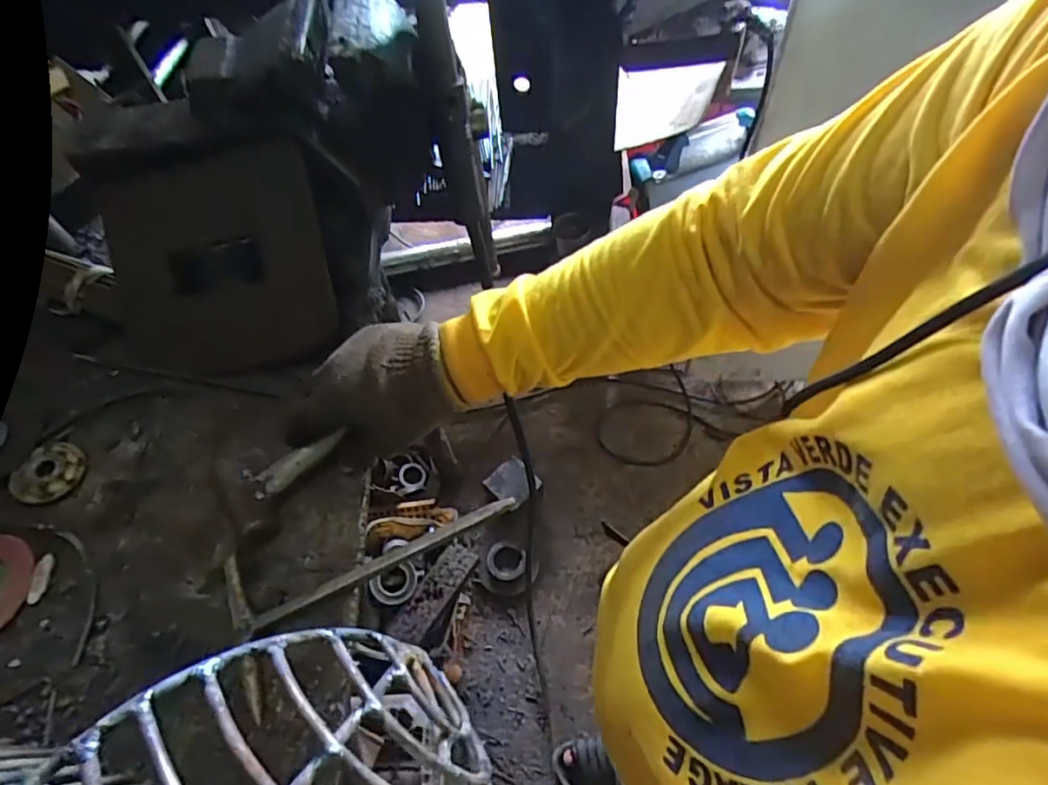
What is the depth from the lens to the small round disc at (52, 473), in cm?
50.3
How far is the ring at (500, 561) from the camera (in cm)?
126.4
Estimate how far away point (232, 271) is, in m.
0.507
